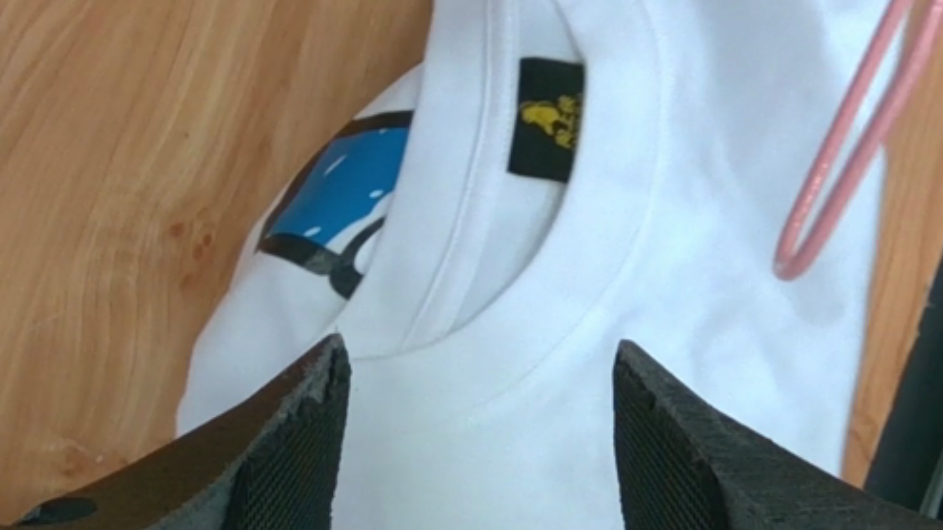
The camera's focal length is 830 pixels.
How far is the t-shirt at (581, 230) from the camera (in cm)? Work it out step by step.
Actual span ≈ 17.9 cm
Edges: (299, 177), (866, 284)
Span in the image = √((866 − 299)² + (284 − 177)²) = 577 px
Depth = focal length × actual span ÷ span in the image = 830 × 17.9 ÷ 577 = 25.7 cm
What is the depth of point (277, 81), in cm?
29.9
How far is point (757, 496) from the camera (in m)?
0.080
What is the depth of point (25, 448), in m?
0.297
